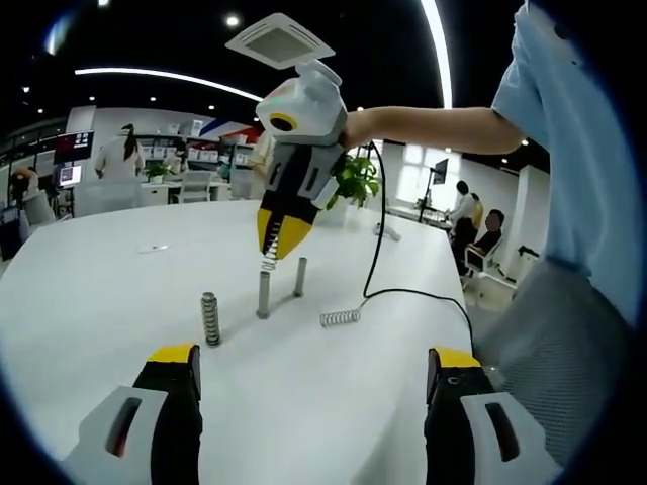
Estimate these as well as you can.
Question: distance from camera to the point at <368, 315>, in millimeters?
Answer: The depth is 285 mm.

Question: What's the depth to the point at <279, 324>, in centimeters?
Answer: 23.9 cm from the camera.

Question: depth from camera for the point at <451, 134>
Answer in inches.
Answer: It's about 8.5 in away.

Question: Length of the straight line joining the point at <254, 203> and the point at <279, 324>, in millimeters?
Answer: Somewhere around 1063 mm.

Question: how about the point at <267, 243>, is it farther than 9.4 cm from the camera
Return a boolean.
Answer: True

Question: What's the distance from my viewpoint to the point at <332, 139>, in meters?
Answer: 0.188 m.

